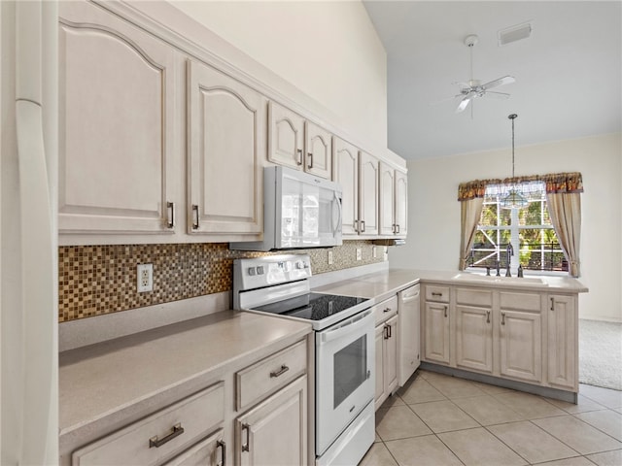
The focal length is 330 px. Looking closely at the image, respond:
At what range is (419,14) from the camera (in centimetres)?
320

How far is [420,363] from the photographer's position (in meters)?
3.28

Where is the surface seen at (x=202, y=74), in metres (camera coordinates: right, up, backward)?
(-0.45, 0.65, -1.37)

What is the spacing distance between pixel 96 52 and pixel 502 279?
3.34 meters

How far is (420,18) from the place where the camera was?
3250 mm

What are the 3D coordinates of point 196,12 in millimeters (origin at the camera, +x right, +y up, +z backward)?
(-568, 1101, -1658)

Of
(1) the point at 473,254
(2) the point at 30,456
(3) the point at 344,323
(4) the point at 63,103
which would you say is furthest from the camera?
(1) the point at 473,254

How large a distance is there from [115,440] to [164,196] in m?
0.77

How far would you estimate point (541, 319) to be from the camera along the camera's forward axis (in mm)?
2713

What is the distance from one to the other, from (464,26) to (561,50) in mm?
1123

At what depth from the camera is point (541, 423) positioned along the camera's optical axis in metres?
2.38

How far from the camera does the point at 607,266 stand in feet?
16.8

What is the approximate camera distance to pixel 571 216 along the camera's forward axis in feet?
17.4

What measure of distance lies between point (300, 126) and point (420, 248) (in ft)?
17.6

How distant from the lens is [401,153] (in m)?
6.54

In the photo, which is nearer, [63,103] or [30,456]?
[30,456]

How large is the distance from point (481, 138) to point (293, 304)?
5020 millimetres

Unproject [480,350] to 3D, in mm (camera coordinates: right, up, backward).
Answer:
(1507, -1050, -2961)

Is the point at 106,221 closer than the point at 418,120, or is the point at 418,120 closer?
the point at 106,221

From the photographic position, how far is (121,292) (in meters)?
1.38

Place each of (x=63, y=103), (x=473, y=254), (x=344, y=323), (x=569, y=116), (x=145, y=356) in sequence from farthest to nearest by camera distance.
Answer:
(x=473, y=254) > (x=569, y=116) > (x=344, y=323) > (x=145, y=356) > (x=63, y=103)

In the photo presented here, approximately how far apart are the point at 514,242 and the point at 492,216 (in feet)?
1.95

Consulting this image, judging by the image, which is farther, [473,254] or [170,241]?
[473,254]
